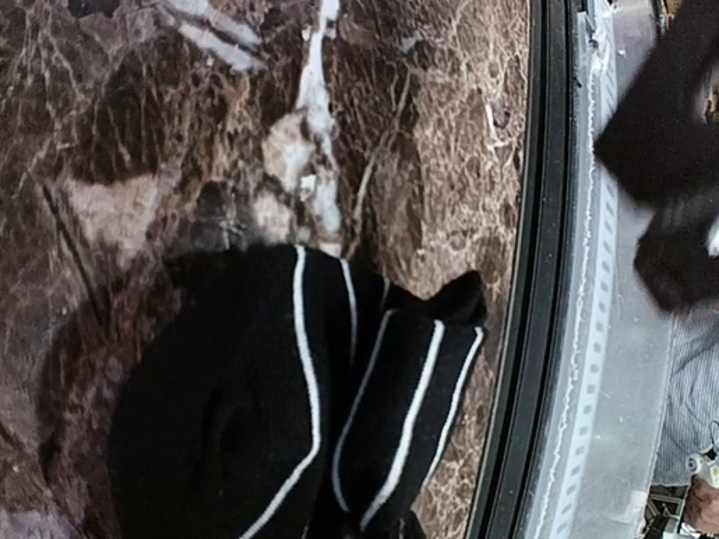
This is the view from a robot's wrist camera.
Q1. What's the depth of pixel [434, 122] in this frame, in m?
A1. 0.122 m

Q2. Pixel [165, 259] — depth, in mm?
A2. 71 mm

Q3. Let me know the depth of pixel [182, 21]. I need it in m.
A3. 0.070 m

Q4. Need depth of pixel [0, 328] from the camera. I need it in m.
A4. 0.052 m

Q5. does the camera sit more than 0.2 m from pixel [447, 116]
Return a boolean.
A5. False

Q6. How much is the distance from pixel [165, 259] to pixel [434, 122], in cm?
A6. 8.1 cm

